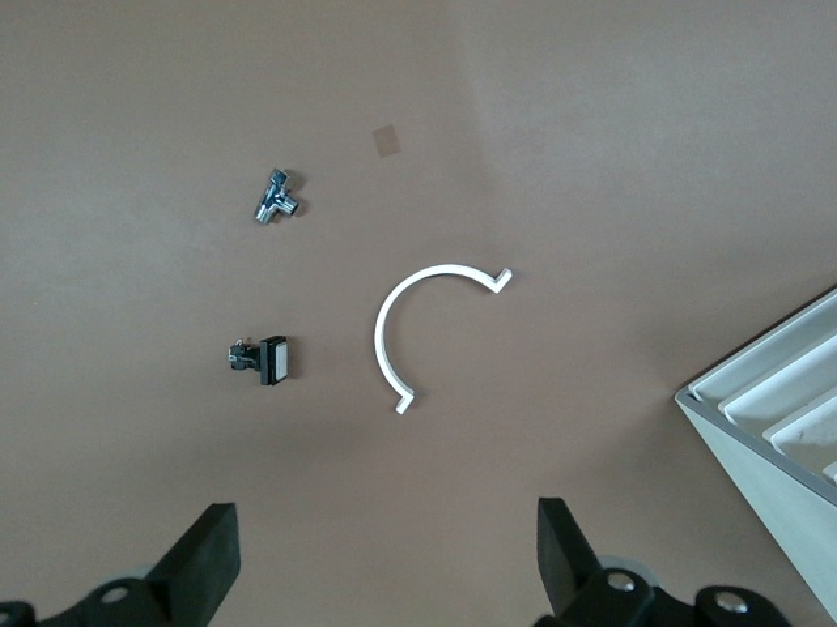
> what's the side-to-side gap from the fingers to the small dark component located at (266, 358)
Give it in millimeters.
162 millimeters to the left.
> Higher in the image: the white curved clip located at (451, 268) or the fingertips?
In the image, the white curved clip located at (451, 268) appears higher than the fingertips.
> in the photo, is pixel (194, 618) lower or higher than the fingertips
In the photo, pixel (194, 618) appears lower than the fingertips.
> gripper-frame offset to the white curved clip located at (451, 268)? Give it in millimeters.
Go 41 millimeters to the right, 83 millimeters up and 394 millimeters forward.
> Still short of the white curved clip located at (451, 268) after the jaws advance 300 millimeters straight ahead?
yep
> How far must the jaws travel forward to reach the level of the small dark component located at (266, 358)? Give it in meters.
0.392 meters from the fingertips.
